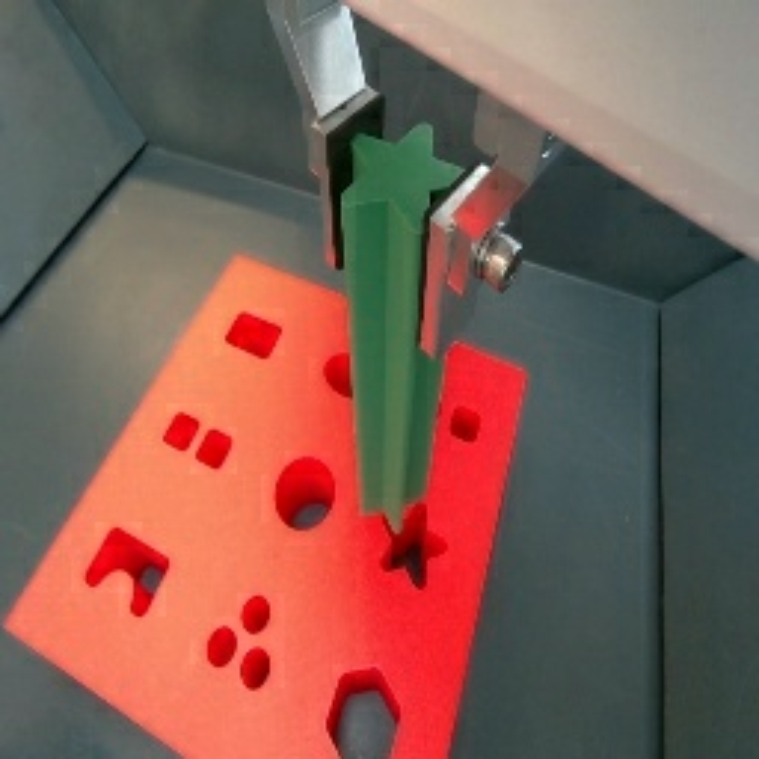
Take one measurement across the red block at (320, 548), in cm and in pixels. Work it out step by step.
True span ≈ 22.9 cm
Edges: (105, 463), (477, 611)
Span in pixels = √((477 - 105)² + (611 - 463)²) = 400 px
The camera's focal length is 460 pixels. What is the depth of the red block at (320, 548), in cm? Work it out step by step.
Depth = focal length · true span / span in pixels = 460 · 22.9 / 400 = 26.3 cm
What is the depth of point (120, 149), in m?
0.488
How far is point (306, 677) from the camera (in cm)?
23.0
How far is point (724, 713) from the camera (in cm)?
23.9
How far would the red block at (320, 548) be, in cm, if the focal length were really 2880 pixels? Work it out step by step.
Depth = focal length · true span / span in pixels = 2880 · 22.9 / 400 = 164.9 cm
